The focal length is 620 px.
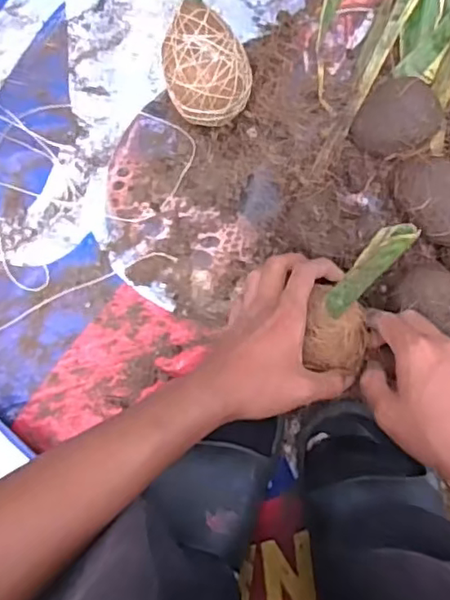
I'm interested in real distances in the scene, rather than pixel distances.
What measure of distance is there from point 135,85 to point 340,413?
13.18 inches

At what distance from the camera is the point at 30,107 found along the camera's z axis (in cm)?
54.9

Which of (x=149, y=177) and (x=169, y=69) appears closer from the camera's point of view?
(x=169, y=69)

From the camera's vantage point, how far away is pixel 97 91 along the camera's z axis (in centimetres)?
54.2

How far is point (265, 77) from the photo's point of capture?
51.0 centimetres

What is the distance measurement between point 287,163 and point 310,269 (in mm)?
124

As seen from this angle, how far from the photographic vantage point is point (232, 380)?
0.41 metres

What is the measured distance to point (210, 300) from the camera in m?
0.55

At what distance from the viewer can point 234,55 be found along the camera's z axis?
462 millimetres

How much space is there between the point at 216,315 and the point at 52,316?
0.14 meters

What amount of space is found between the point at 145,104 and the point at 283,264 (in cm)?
19.9

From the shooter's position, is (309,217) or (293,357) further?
(309,217)

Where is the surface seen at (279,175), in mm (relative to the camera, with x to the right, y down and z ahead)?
(49, -111, 534)

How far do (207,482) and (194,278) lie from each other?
16.9 cm

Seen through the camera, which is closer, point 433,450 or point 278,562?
point 433,450

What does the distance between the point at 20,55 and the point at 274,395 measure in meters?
0.38

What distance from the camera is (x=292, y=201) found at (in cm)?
51.4

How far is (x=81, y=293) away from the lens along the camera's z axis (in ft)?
1.82

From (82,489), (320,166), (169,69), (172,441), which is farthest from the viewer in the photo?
(320,166)

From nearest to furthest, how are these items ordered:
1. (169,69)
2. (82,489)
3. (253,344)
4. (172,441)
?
(82,489) → (172,441) → (253,344) → (169,69)

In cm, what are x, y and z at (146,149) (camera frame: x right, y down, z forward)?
(-6.9, -13.4, 53.6)

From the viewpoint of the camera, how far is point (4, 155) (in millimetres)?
552

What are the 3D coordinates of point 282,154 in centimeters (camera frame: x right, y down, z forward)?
(5.1, -13.0, 53.0)
